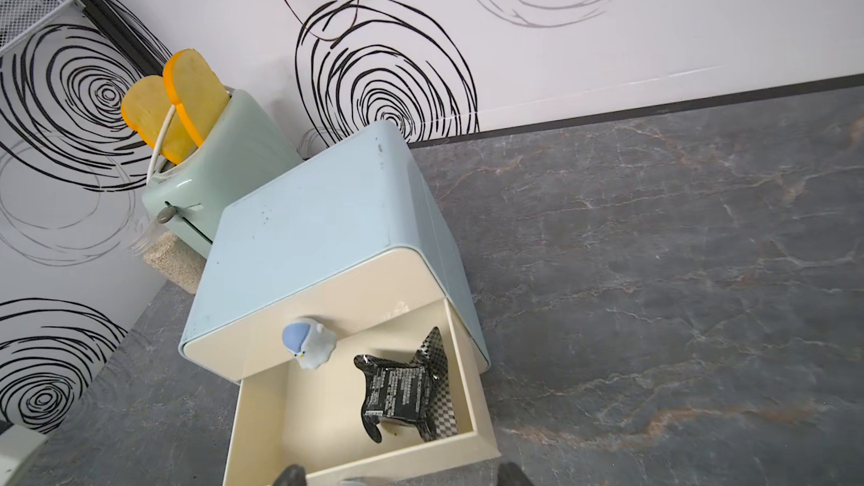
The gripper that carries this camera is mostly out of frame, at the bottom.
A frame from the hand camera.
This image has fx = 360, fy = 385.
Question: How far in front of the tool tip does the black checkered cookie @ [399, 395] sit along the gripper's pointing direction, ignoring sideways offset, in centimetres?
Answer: Around 11.6 cm

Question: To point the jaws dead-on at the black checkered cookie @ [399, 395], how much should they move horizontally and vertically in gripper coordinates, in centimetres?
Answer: 0.3 cm left and 8.8 cm down

